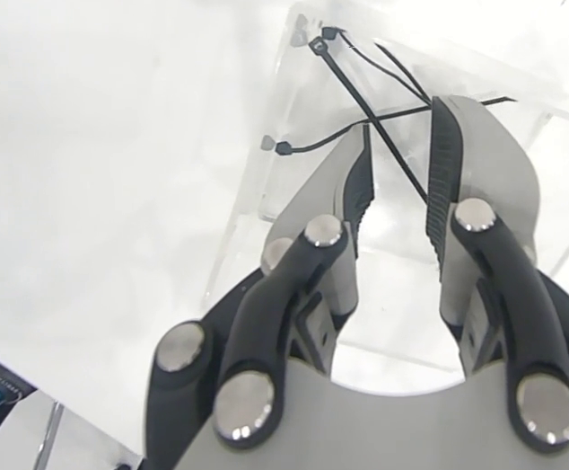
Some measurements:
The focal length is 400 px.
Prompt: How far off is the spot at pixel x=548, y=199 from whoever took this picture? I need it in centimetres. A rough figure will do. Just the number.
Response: 14

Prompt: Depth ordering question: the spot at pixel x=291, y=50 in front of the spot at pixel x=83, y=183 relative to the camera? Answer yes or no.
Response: yes

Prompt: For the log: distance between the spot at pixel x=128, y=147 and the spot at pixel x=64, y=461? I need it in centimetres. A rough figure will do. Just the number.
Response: 171

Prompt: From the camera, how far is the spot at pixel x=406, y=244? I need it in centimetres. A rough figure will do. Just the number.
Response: 17

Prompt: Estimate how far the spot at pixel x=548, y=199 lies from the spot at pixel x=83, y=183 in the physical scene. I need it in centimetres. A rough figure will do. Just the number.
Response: 18

